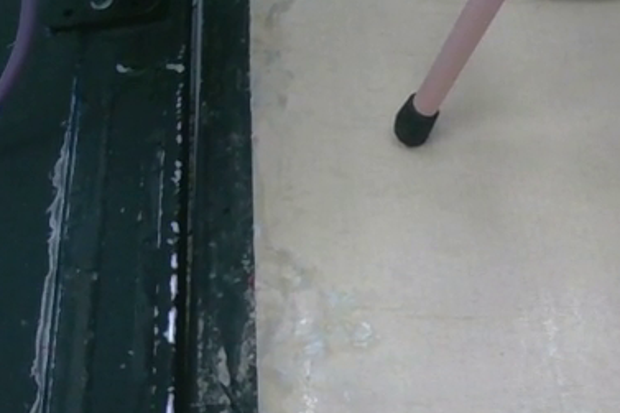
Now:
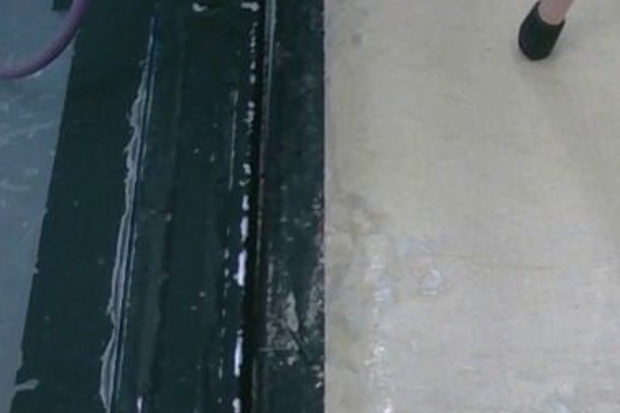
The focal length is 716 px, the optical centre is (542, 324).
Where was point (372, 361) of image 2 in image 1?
[305, 412]
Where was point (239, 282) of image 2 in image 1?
[169, 339]
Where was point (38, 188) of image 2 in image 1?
out of view
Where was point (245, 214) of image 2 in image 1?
[174, 272]
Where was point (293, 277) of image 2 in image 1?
[224, 332]
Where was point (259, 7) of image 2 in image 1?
[184, 68]
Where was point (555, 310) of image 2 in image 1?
[480, 357]
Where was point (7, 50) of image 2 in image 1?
out of view
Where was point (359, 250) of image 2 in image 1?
[289, 305]
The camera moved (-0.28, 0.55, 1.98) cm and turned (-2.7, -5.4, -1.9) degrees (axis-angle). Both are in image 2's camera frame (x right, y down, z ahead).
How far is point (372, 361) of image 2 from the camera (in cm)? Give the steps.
Match in image 1: (305, 412)
Lens distortion: small
Corrected for the turn = (305, 412) rotated by (2.7, 5.4, 1.9) degrees = (377, 370)
Shift in y = 370 - 361 = 9 px, too small to triangulate
Estimated depth ~ 32.3 cm
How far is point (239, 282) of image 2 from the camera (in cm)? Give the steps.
Match in image 1: (169, 339)
Lens distortion: small
Corrected for the turn = (169, 339) rotated by (2.7, 5.4, 1.9) degrees = (251, 295)
Shift in y = 295 - 282 = 13 px
Pixels from centre = 295 - 324 = -29 px
Depth = (focal length * move down - pixels from centre * move ahead) / shift = (716 * 0.55 - (-29) * 1.98) / 13 = (393.8 - (-57.42)) / 13 = 451.22 / 13 = 34.7 cm
